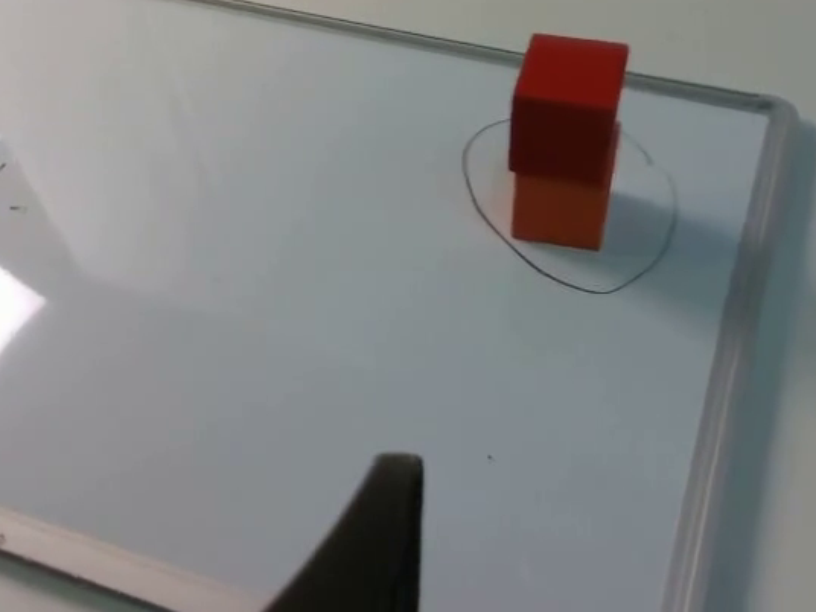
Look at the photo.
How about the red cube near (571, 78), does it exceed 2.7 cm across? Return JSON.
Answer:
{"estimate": true}
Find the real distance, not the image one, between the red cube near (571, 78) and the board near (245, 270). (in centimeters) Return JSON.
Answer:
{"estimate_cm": 19.9}
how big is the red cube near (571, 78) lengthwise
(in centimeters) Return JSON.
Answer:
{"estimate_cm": 6.6}
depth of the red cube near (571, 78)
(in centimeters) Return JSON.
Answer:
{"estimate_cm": 43.2}
